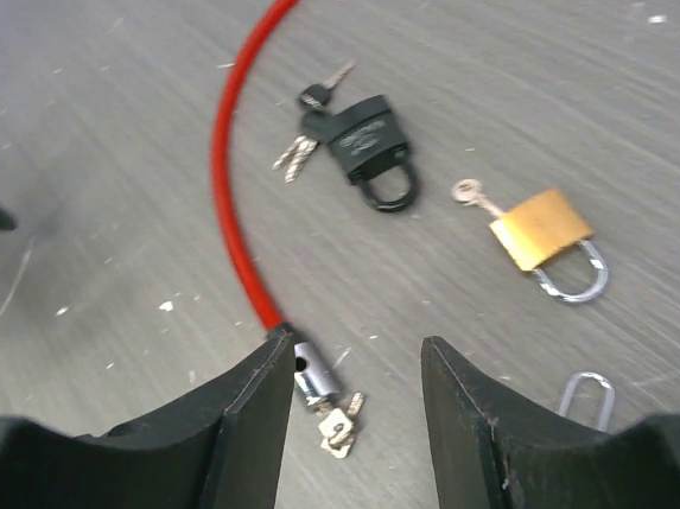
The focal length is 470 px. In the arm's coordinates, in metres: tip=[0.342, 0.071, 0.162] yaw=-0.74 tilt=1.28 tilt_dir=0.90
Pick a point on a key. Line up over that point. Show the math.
Key: pixel (471, 192)
Going straight down, the gripper lands at: (418, 411)
Offset right in the image ≈ 0.045 m
Offset up in the image ≈ 0.144 m
Image right, in the arm's axes = (cos(yaw), sin(yaw)) = (cos(-0.74), sin(-0.74)) = (0.738, -0.674)
Image up, in the arm's axes = (-sin(yaw), cos(yaw)) = (0.674, 0.738)
Move = offset right × image right + offset up × image up = 0.045 × (0.738, -0.674) + 0.144 × (0.674, 0.738) = (0.130, 0.076) m
New position = tip + move = (0.342, 0.071) + (0.130, 0.076) = (0.472, 0.147) m
Length of the move = √(0.130² + 0.076²) = 0.151 m
Already lined up (within 0.02 m)? 0.151 ≥ 0.02, so no
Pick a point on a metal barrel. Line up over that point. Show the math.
Metal barrel: pixel (313, 379)
Going straight down, the gripper lands at: (418, 411)
Offset right in the image ≈ -0.061 m
Offset up in the image ≈ 0.019 m
Image right, in the arm's axes = (cos(yaw), sin(yaw)) = (cos(-0.74), sin(-0.74)) = (0.738, -0.674)
Image up, in the arm's axes = (-sin(yaw), cos(yaw)) = (0.674, 0.738)
Move = offset right × image right + offset up × image up = -0.061 × (0.738, -0.674) + 0.019 × (0.674, 0.738) = (-0.032, 0.055) m
New position = tip + move = (0.342, 0.071) + (-0.032, 0.055) = (0.310, 0.126) m
Length of the move = √((-0.032)² + 0.055²) = 0.064 m
Already lined up (within 0.02 m)? 0.064 ≥ 0.02, so no
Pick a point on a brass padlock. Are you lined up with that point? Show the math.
Brass padlock: pixel (542, 230)
Going straight down, the gripper lands at: (418, 411)
Offset right in the image ≈ 0.085 m
Offset up in the image ≈ 0.100 m
Image right, in the arm's axes = (cos(yaw), sin(yaw)) = (cos(-0.74), sin(-0.74)) = (0.738, -0.674)
Image up, in the arm's axes = (-sin(yaw), cos(yaw)) = (0.674, 0.738)
Move = offset right × image right + offset up × image up = 0.085 × (0.738, -0.674) + 0.100 × (0.674, 0.738) = (0.130, 0.017) m
New position = tip + move = (0.342, 0.071) + (0.130, 0.017) = (0.472, 0.088) m
Length of the move = √(0.130² + 0.017²) = 0.131 m
Lined up (within 0.02 m)? 0.131 ≥ 0.02, so no
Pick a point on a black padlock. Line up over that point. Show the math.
Black padlock: pixel (373, 141)
Going straight down, the gripper lands at: (418, 411)
Offset right in the image ≈ -0.019 m
Offset up in the image ≈ 0.184 m
Image right, in the arm's axes = (cos(yaw), sin(yaw)) = (cos(-0.74), sin(-0.74)) = (0.738, -0.674)
Image up, in the arm's axes = (-sin(yaw), cos(yaw)) = (0.674, 0.738)
Move = offset right × image right + offset up × image up = -0.019 × (0.738, -0.674) + 0.184 × (0.674, 0.738) = (0.110, 0.149) m
New position = tip + move = (0.342, 0.071) + (0.110, 0.149) = (0.452, 0.220) m
Length of the move = √(0.110² + 0.149²) = 0.185 m
Already lined up (within 0.02 m)? 0.185 ≥ 0.02, so no
